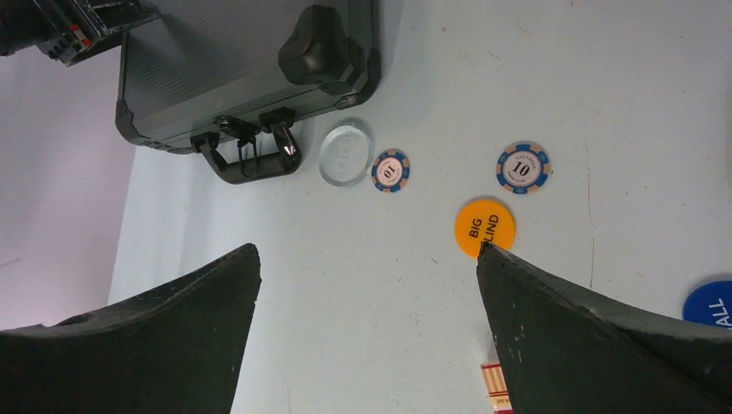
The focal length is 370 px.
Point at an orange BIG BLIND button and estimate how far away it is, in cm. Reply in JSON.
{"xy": [483, 223], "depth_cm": 30.4}
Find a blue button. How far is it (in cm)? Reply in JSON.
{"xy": [708, 306], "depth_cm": 22.7}
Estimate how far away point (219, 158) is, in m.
0.446
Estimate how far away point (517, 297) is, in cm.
10.9
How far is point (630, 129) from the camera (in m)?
0.259
